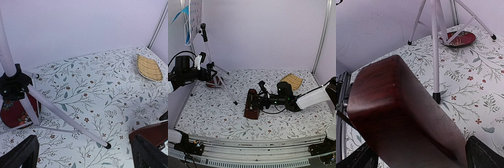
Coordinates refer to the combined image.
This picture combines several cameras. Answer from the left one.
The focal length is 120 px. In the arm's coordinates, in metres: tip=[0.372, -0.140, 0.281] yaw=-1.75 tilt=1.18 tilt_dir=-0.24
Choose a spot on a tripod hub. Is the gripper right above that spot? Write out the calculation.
Tripod hub: pixel (12, 85)
Where the gripper would land: (72, 161)
Offset right in the image ≈ -0.105 m
Offset up in the image ≈ 0.076 m
Image right, in the arm's axes = (cos(yaw), sin(yaw)) = (cos(-1.75), sin(-1.75)) = (-0.178, -0.984)
Image up, in the arm's axes = (-sin(yaw), cos(yaw)) = (0.984, -0.178)
Move = offset right × image right + offset up × image up = -0.105 × (-0.178, -0.984) + 0.076 × (0.984, -0.178) = (0.093, 0.090) m
Target = tip + move = (0.372, -0.140) + (0.093, 0.090) = (0.465, -0.050) m
Length of the move = √(0.093² + 0.090²) = 0.129 m
Lined up (within 0.02 m)? 0.129 ≥ 0.02, so no
